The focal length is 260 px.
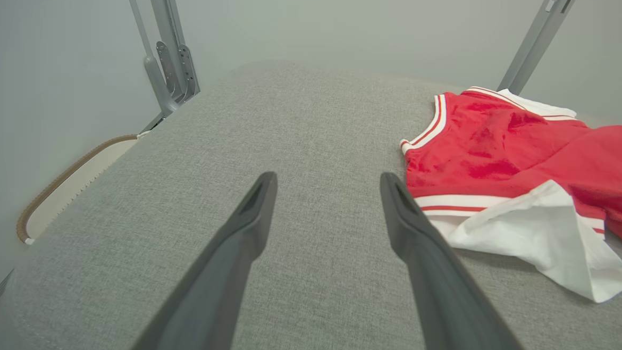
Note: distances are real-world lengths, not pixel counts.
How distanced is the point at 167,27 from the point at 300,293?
871 mm

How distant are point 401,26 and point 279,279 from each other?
0.70 m

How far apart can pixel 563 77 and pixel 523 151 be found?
0.64m

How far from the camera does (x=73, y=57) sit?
19.69 inches

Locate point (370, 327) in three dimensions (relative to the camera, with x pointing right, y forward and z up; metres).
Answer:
(0.040, 0.170, -0.101)

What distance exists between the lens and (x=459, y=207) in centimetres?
20.4

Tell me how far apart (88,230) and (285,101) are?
248 mm

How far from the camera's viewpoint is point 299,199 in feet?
0.76

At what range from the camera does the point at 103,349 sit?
0.519ft

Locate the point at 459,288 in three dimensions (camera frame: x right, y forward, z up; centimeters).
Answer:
(3.5, 6.0, -2.7)

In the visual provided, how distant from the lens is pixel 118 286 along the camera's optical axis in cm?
18.2

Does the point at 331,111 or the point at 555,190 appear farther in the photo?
the point at 331,111

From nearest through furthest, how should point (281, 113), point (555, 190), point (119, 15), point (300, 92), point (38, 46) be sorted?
point (555, 190), point (281, 113), point (300, 92), point (38, 46), point (119, 15)

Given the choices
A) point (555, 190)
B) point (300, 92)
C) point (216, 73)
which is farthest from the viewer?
point (216, 73)

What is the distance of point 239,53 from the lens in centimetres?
79.1

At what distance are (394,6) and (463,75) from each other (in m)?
0.27

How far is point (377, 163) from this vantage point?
263 mm

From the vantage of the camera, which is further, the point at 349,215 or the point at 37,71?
the point at 37,71

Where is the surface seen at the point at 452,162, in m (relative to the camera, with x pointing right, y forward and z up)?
(0.136, 0.243, 0.012)

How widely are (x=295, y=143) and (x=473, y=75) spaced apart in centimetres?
66.8

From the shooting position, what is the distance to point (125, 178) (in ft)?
0.83

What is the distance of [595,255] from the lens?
182 mm

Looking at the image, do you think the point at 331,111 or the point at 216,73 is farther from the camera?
the point at 216,73
